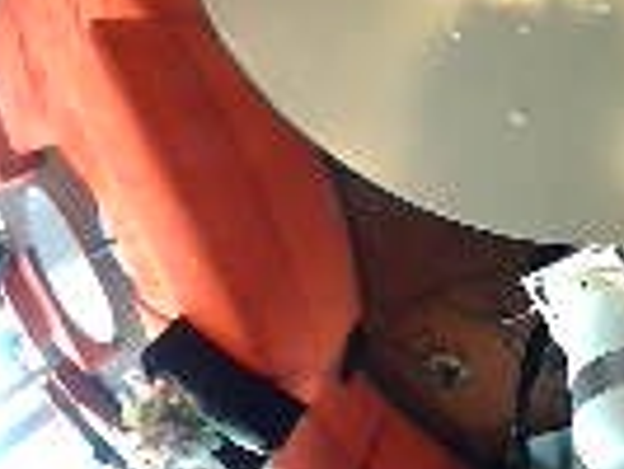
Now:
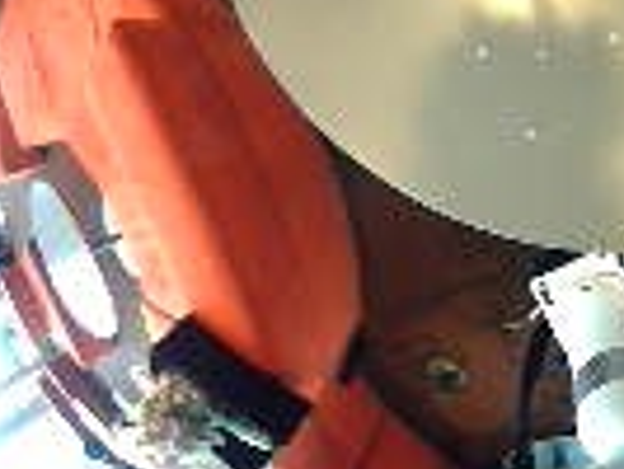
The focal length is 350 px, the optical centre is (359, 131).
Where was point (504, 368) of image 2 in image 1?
[504, 363]
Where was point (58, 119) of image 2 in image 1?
[50, 124]
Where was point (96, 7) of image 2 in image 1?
[81, 8]
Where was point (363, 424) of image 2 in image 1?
[364, 422]
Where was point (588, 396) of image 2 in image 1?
[587, 403]
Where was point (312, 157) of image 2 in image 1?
[301, 154]
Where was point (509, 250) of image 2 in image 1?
[503, 247]
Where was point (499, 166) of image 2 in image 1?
[485, 154]
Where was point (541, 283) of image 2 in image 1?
[537, 279]
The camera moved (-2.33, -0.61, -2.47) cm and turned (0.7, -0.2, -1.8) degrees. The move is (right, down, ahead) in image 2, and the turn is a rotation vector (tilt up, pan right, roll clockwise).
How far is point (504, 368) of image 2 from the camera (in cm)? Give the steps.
Same point in image 1: (504, 363)
Lens distortion: too large to triangulate
Estimated depth ~ 109.7 cm
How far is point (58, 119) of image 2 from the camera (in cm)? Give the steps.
Same point in image 1: (50, 124)
Lens distortion: too large to triangulate
Estimated depth ~ 123.5 cm
